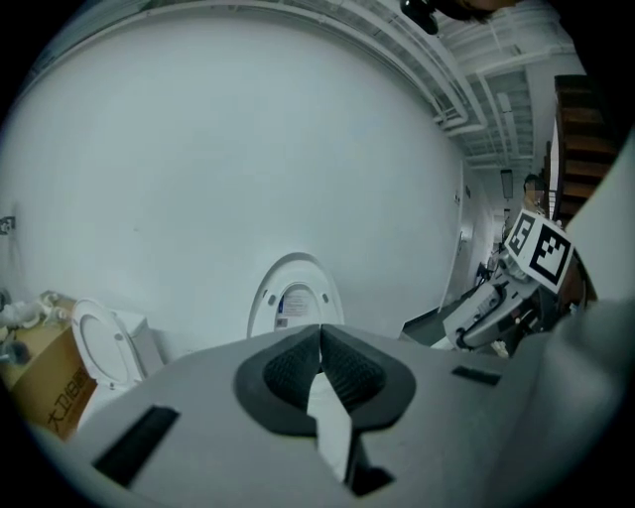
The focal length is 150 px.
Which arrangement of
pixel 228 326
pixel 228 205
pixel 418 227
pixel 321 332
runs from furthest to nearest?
pixel 418 227
pixel 228 326
pixel 228 205
pixel 321 332

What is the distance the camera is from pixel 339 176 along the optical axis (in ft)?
2.28

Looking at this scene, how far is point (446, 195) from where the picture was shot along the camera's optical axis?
120.7 cm

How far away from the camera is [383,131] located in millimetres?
763

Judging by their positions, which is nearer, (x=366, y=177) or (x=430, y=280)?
(x=366, y=177)

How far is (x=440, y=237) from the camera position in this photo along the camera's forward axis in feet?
4.01

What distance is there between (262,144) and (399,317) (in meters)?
1.49

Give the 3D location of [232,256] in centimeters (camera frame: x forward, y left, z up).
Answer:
(55.9, 34.4, -1.3)

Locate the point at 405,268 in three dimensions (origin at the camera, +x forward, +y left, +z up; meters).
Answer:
(1.031, -0.658, -0.114)

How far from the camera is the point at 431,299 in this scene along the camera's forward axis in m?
1.35

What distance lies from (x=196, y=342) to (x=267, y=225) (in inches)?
25.90

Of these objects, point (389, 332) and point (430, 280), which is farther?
point (430, 280)

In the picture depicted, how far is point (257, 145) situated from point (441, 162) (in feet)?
5.41

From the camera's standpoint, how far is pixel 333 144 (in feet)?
2.14

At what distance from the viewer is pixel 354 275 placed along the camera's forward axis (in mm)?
832

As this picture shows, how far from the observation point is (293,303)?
1.994 ft

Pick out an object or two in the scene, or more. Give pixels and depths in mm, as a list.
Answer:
- raised lid (295,304): 612 mm

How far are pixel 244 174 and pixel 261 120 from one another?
0.874ft
